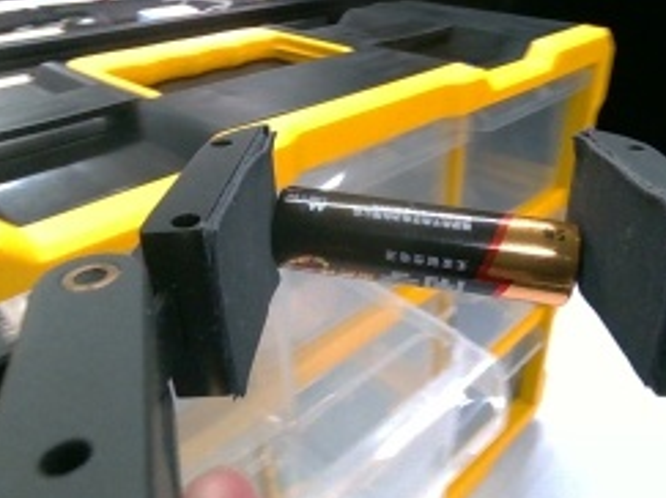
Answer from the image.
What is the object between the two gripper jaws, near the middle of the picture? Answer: A black and gold battery
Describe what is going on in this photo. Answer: A dark gripper is holding a cylindrical battery between its two jaws. Behind it is a black and yellow organizer with clear plastic parts, next to a bright white surface. A bit of what looks like a fingertip shows at the bottom edge.
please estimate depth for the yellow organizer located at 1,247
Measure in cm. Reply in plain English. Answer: Somewhere near 13.9 centimeters.
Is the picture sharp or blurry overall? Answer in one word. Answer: Blurry
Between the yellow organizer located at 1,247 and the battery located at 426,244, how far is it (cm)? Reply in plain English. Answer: Close to 9.5 centimeters.
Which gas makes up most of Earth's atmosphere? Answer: Nitrogen
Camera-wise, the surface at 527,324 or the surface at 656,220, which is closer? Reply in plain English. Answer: It looks like the surface at 656,220 is nearer.
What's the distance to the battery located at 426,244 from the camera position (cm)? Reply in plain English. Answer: I'd say 11.5 centimeters.
